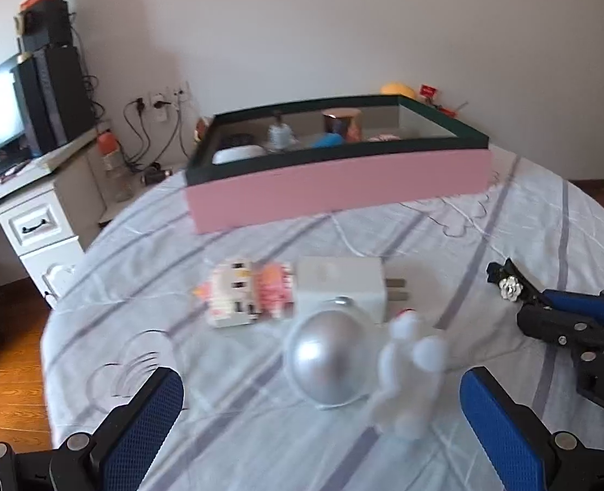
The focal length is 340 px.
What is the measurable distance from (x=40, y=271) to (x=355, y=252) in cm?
117.5

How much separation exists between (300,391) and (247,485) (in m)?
0.048

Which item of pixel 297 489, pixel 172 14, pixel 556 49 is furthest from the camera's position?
pixel 556 49

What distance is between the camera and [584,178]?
1767 mm

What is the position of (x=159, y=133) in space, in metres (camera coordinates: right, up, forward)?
(-0.600, 0.479, 1.268)

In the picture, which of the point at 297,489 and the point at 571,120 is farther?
the point at 571,120

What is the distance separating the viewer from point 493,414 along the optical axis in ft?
0.244

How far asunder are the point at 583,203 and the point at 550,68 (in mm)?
1811

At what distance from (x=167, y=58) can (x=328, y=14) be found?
2.174ft

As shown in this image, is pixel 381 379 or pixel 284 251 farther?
pixel 284 251

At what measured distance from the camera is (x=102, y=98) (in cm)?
114.0

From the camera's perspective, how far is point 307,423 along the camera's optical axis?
0.133 m

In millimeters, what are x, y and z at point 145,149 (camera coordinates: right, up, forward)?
(-668, 419, 1287)

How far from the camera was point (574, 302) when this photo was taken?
14.2cm

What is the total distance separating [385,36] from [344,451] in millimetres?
1507

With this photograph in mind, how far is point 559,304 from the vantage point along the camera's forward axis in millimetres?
151

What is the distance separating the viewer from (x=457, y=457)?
108mm

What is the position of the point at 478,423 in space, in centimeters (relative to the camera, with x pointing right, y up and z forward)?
(5.4, -5.4, 8.2)

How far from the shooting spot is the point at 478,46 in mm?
1251

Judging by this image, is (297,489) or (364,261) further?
(364,261)

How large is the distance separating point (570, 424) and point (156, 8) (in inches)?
60.49

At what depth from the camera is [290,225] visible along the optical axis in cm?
27.7

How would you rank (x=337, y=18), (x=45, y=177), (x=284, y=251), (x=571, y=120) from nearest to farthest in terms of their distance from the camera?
(x=284, y=251), (x=45, y=177), (x=337, y=18), (x=571, y=120)
